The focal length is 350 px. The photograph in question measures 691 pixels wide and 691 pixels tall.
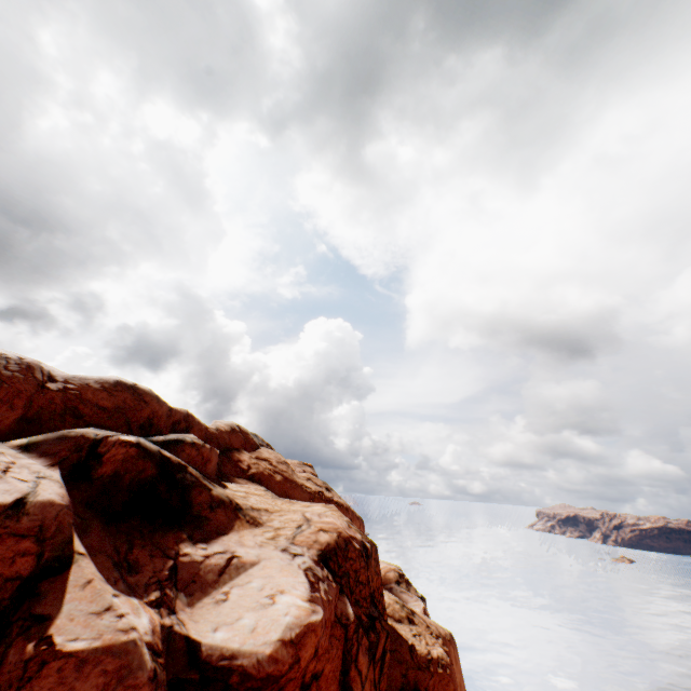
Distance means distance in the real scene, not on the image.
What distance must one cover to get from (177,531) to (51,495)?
5.77 meters

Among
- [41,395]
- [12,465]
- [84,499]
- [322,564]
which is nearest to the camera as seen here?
[12,465]

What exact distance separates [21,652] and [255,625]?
6.84 meters

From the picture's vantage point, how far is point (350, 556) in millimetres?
19828

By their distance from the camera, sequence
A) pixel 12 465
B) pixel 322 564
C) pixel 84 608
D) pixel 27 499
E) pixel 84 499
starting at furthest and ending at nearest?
pixel 322 564 > pixel 84 499 > pixel 12 465 > pixel 27 499 > pixel 84 608

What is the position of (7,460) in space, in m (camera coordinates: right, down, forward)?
(-14.50, 4.92, 14.80)

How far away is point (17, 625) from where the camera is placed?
1017cm

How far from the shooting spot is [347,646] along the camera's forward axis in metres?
15.6

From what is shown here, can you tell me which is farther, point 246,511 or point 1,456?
point 246,511

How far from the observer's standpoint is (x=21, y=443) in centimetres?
1662

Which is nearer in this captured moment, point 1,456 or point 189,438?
point 1,456

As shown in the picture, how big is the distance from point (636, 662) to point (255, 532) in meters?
78.1

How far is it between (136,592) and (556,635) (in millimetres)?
85848

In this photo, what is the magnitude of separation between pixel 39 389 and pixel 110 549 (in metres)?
12.2

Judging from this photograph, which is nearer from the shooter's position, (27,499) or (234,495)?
(27,499)

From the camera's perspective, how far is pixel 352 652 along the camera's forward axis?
51.6ft

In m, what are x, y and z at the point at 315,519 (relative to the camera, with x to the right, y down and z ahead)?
(-1.91, 11.19, 22.17)

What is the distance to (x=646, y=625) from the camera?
73312 millimetres

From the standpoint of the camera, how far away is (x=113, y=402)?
2277 centimetres

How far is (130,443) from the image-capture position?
1792 cm

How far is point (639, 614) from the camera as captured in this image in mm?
79312

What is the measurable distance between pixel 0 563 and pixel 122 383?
14.7 meters

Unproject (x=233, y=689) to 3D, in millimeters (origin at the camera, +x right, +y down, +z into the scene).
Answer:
(-3704, 11399, 11453)
